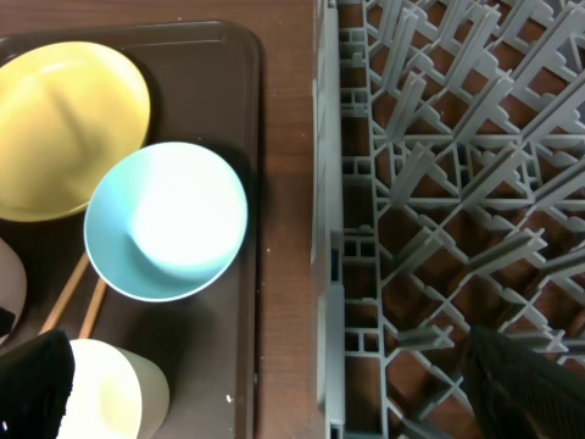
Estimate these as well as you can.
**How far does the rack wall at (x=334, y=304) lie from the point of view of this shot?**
207mm

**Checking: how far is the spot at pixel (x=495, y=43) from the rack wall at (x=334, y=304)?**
301mm

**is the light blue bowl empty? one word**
Yes

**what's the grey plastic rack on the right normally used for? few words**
holding dishes to dry

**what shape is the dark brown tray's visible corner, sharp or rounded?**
The tray's visible corner is rounded.

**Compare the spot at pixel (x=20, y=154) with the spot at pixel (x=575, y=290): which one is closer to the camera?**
The spot at pixel (x=575, y=290)

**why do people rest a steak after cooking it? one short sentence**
Resting helps the meat keep its juices when it's cut.

